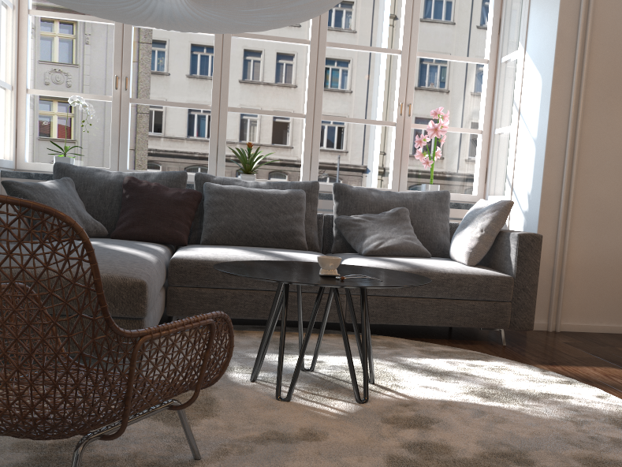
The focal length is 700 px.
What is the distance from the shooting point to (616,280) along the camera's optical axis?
4.60 metres

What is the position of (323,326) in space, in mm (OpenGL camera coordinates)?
(53, -392, -2932)

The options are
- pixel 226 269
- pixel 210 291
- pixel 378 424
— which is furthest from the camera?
pixel 210 291

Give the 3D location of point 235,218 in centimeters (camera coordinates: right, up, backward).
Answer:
(-47, 9, -433)

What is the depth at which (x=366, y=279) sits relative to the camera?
8.32 feet

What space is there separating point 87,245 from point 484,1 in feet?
185

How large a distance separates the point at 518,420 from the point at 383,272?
2.59 feet

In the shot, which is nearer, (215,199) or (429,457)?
(429,457)

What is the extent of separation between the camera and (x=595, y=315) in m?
4.60

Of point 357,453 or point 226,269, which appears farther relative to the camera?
point 226,269

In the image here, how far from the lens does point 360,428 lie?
2.25 m

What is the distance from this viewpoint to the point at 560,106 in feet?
14.7

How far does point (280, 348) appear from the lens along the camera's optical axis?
257cm

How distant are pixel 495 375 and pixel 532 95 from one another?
92.9 inches

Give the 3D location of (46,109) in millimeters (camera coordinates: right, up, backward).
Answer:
(-22123, 10321, -59837)

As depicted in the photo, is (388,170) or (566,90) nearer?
(566,90)

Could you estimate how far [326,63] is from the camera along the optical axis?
58.3 meters

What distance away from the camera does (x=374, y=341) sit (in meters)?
3.78

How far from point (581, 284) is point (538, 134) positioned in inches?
40.6

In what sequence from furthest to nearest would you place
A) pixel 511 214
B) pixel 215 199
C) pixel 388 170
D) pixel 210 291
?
pixel 388 170 > pixel 511 214 > pixel 215 199 > pixel 210 291

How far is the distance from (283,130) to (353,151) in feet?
20.3

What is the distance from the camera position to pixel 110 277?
2.67 metres

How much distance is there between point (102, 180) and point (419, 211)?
205 cm
